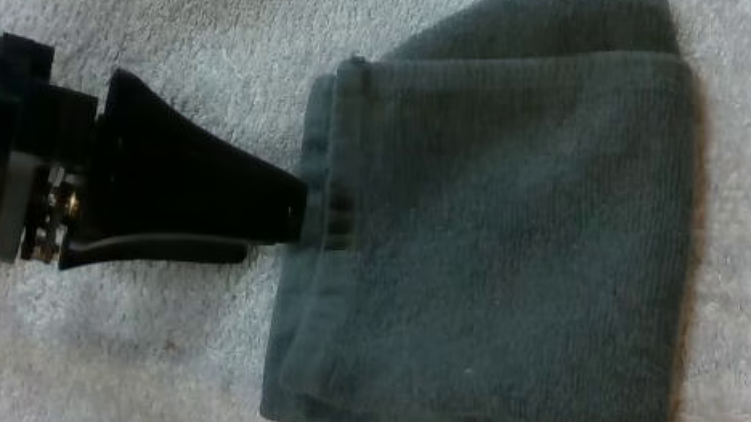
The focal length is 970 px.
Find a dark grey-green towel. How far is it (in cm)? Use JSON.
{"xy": [483, 275], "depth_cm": 35.5}
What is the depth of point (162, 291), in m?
0.402
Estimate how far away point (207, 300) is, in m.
0.395
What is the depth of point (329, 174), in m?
0.383
